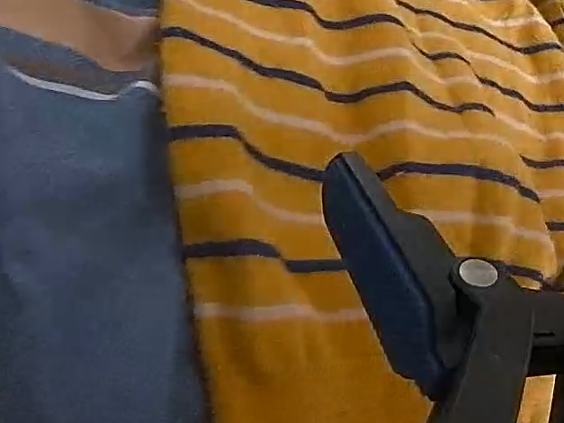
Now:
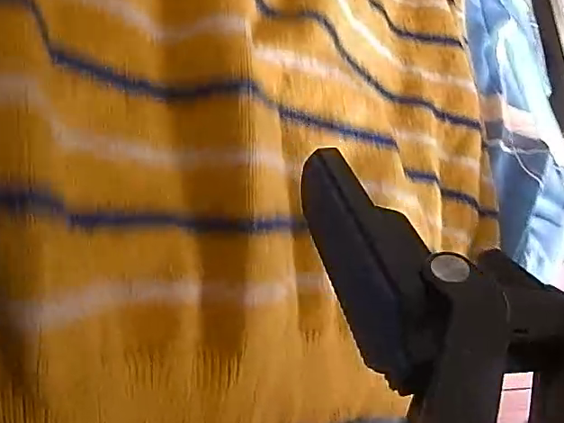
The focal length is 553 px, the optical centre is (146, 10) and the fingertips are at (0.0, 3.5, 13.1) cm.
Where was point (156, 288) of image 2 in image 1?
[349, 313]
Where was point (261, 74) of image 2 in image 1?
[418, 158]
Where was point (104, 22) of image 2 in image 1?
[297, 137]
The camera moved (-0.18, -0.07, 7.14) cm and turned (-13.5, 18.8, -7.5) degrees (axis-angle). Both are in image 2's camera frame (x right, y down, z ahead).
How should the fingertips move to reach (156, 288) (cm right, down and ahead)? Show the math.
Same point in image 1: (349, 313)
Lens distortion: too large to triangulate
Depth ≈ 12.5 cm
Right of the camera ≈ 0.3 cm
Down from the camera ≈ 6.9 cm
From the fingertips = (right, down, depth) − fingertips = (0.3, 6.9, 12.5) − (0.0, 3.5, 13.1) = (0.3, 3.4, -0.6) cm
Between the fingers? no
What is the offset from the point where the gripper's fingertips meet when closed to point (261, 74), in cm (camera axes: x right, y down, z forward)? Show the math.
Same point in image 1: (418, 158)
Lens distortion: too large to triangulate
Depth ≈ 16.5 cm
Right of the camera = (x − centre x) × depth ÷ focal length = (261 − 146) × 16.5 ÷ 553 = 3.4 cm
Down from the camera = (y − centre y) × depth ÷ focal length = (74 − 10) × 16.5 ÷ 553 = 1.9 cm
From the fingertips = (right, down, depth) − fingertips = (3.4, 1.9, 16.5) − (0.0, 3.5, 13.1) = (3.4, -1.6, 3.4) cm
Between the fingers? no
